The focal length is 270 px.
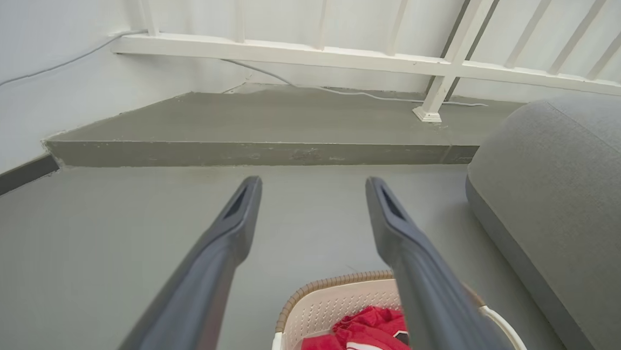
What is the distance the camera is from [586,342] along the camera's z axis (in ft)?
1.213

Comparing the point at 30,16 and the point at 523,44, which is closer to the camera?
the point at 30,16

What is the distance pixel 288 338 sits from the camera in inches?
12.50

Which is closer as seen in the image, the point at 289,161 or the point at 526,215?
the point at 526,215

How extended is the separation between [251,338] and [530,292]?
0.500 meters

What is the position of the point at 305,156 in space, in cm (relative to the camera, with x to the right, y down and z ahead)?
(-1.4, -4.9, 67.9)

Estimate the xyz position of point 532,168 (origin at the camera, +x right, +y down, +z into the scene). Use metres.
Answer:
(0.385, -0.011, 0.454)

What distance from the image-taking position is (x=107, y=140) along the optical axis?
554mm

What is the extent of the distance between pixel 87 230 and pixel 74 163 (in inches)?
7.91

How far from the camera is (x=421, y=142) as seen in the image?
0.733m

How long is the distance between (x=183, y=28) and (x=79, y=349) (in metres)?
0.685

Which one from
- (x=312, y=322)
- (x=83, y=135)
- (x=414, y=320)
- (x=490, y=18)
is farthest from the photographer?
(x=490, y=18)

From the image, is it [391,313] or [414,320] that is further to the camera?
[391,313]

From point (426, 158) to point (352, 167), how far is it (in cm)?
22.5

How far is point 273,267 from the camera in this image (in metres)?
0.486

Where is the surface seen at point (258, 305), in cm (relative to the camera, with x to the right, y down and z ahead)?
(-8.5, 21.6, 43.2)

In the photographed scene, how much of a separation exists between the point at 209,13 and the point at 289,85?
1.027 feet

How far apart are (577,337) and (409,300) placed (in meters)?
0.541

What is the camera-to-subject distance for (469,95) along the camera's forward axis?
103.1 centimetres

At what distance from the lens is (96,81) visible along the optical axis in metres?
0.547

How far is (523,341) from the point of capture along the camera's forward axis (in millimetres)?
449

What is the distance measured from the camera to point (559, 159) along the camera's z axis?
0.415 m

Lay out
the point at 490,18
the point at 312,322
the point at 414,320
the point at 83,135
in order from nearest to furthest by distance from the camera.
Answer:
1. the point at 414,320
2. the point at 312,322
3. the point at 83,135
4. the point at 490,18
